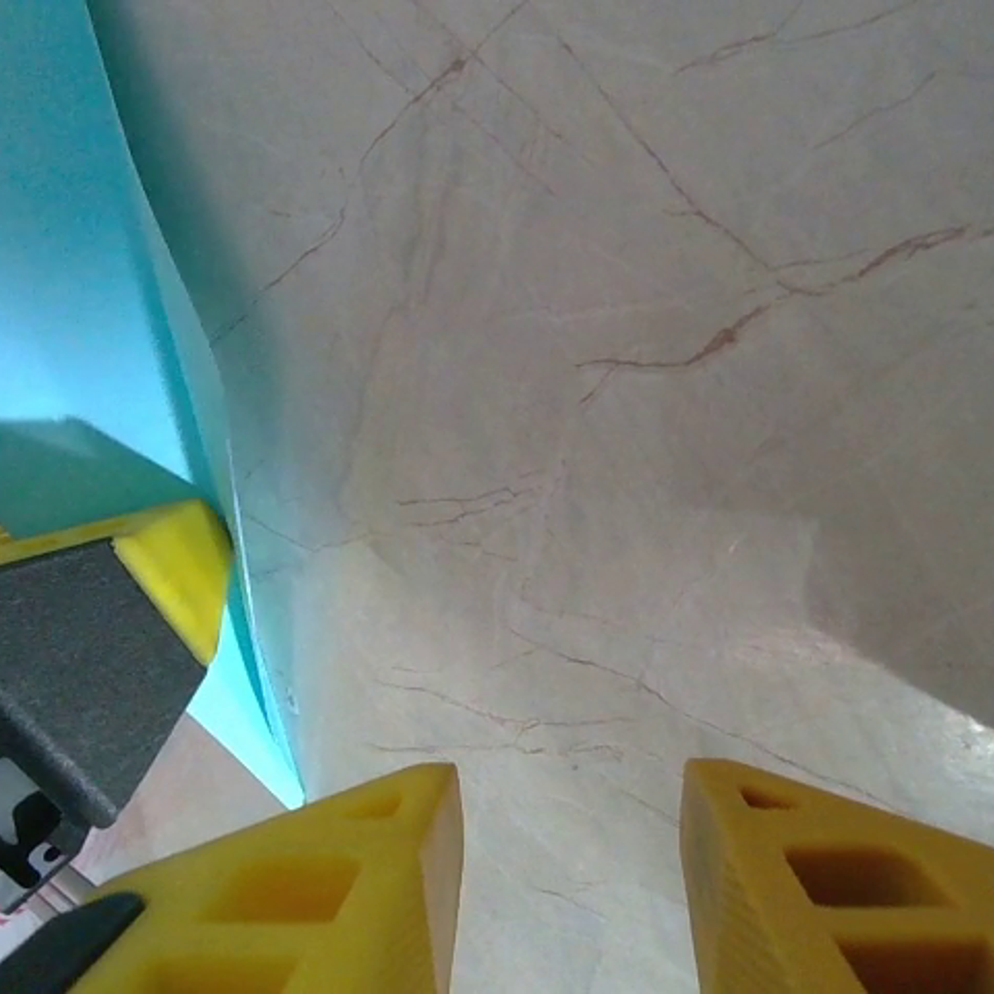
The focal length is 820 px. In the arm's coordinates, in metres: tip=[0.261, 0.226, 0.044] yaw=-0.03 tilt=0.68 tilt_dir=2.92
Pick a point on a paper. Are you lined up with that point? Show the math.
Paper: at (61, 382)
Spot straight below the gripper: (717, 676)
Error right in the picture ≈ -0.150 m
Error up in the picture ≈ 0.032 m
Picture right, in the arm's axes = (cos(yaw), sin(yaw)) = (cos(-0.03), sin(-0.03)) = (1.000, -0.030)
Picture up, in the arm's axes = (-sin(yaw), cos(yaw)) = (0.030, 1.000)
Move = error right × picture right + error up × picture up = -0.150 × (1.000, -0.030) + 0.032 × (0.030, 1.000) = (-0.149, 0.036) m
New position = tip + move = (0.261, 0.226) + (-0.149, 0.036) = (0.112, 0.262) m
Length of the move = √((-0.149)² + 0.036²) = 0.153 m
Lined up (within 0.02 m)? 0.153 ≥ 0.02, so no
